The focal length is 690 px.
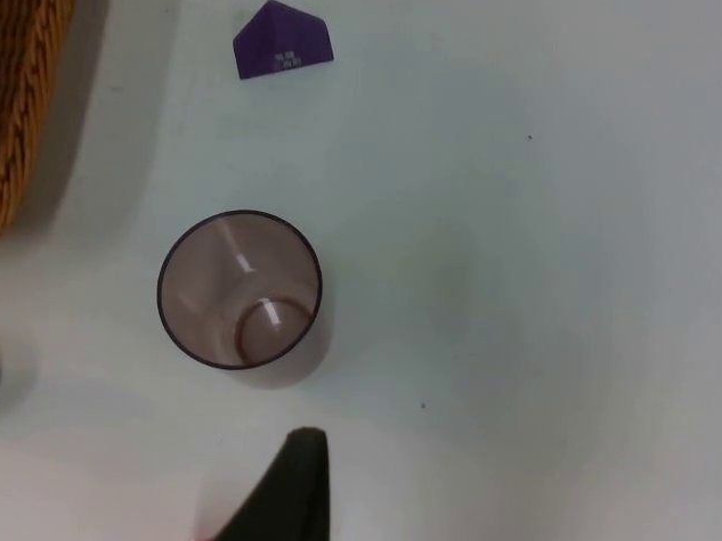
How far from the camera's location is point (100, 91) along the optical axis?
43.8cm

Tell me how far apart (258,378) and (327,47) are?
0.696ft

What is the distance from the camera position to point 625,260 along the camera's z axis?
39.6cm

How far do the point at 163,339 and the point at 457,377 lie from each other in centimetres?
16.4

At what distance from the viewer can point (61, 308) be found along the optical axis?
395mm

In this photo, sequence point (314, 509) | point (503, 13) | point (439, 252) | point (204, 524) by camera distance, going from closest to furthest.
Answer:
point (314, 509)
point (204, 524)
point (439, 252)
point (503, 13)

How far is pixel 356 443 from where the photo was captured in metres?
0.367

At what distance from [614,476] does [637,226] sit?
0.464 feet

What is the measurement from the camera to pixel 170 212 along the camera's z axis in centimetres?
41.2

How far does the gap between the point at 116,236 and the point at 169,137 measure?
0.069 meters

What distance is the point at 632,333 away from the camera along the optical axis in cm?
38.2

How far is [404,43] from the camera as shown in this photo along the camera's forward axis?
0.444 metres

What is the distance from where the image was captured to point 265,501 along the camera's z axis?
0.089 meters

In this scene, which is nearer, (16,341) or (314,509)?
(314,509)

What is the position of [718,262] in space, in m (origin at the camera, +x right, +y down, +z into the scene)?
(0.200, -0.004, 0.394)

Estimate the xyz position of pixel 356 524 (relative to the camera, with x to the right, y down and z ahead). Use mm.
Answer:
(-2, 131, 355)

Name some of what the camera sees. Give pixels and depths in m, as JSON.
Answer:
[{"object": "block", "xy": [285, 43], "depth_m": 0.421}, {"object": "translucent round cup", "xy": [240, 288], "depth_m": 0.378}]

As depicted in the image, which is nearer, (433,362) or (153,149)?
(433,362)
